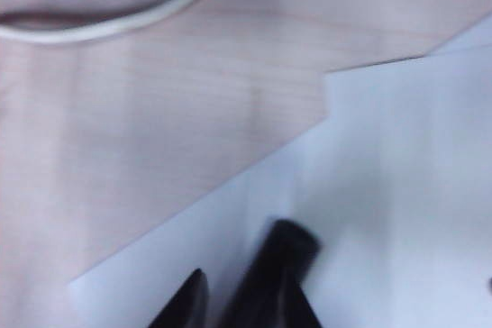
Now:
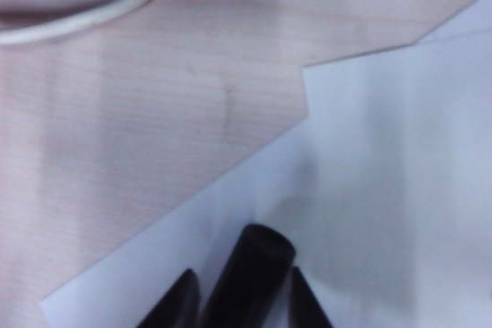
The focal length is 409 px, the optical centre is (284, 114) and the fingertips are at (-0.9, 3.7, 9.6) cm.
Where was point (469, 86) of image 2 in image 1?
[477, 94]
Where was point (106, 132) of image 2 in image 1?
[136, 127]
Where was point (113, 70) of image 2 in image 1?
[146, 71]
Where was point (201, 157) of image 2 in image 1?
[227, 152]
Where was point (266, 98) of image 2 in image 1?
[290, 100]
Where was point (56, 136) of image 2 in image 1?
[87, 131]
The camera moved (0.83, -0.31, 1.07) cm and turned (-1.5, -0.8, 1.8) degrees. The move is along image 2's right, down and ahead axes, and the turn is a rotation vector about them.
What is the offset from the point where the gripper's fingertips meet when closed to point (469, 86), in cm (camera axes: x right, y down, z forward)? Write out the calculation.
Match in image 1: (477, 94)
Lens distortion: small, but the parallax is too slight for a reliable depth
Depth by eye ≈ 9.8 cm
Right of the camera = (x - centre x) × depth / focal length = (469 - 284) × 9.8 / 409 = 4.4 cm
Down from the camera = (y - centre y) × depth / focal length = (86 - 114) × 9.8 / 409 = -0.7 cm
Offset = (right, down, depth) - fingertips = (4.4, -0.7, 9.8) - (-0.9, 3.7, 9.6) = (5.3, -4.4, 0.2) cm
Is that point where the fingertips would close? no
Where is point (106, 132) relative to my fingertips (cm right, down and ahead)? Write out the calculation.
Match in image 1: (136, 127)
Lens distortion: small
With the camera's turn undone = (136, 127) rotated by (1.5, 0.8, -1.8) degrees = (143, 121)
Disparity in x = 143 - 106 = 37 px
Pixels from centre = 143 - 284 = -141 px
Depth = (focal length × move right - pixels from centre × move ahead) / disparity = (409 × 0.83 - (-141) × 1.07) / 37 = (339.47 - (-150.87)) / 37 = 490.34 / 37 = 13.3 cm
Right of the camera = (x - centre x) × depth / focal length = (106 - 284) × 13.3 / 409 = -5.8 cm
Down from the camera = (y - centre y) × depth / focal length = (132 - 114) × 13.3 / 409 = 0.6 cm
Offset = (right, down, depth) - fingertips = (-5.8, 0.6, 13.3) - (-0.9, 3.7, 9.6) = (-4.9, -3.1, 3.7) cm
Is that point where the fingertips would close? no
